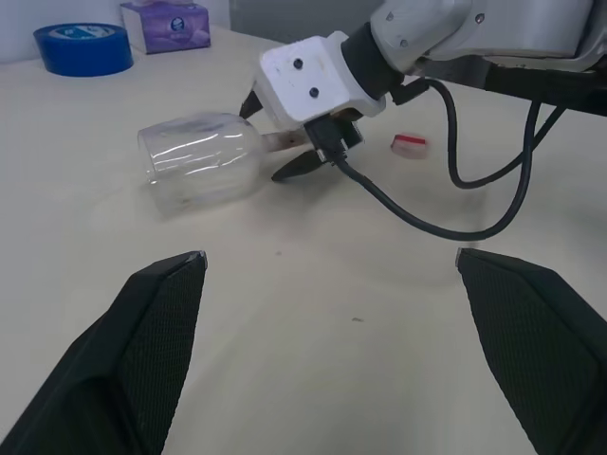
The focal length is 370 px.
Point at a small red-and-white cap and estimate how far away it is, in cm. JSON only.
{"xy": [410, 142], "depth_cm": 40.0}
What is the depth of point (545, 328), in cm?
6.8
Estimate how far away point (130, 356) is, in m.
0.061
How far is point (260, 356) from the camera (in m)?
0.207
